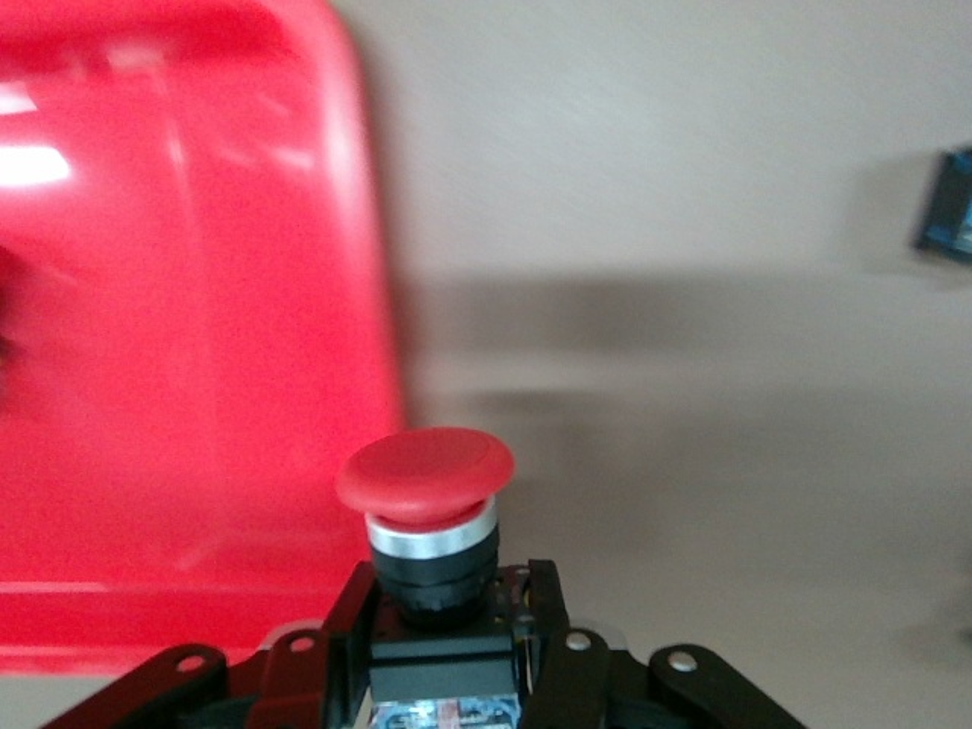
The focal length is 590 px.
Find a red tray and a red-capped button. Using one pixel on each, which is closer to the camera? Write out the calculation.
Red tray: pixel (198, 365), depth: about 24.0 cm
Red-capped button: pixel (422, 477), depth: about 12.4 cm
Compare the depths: 12.4 < 24.0
Answer: red-capped button
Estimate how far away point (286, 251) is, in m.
0.223
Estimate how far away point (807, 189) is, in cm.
20.1
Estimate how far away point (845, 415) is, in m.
0.219
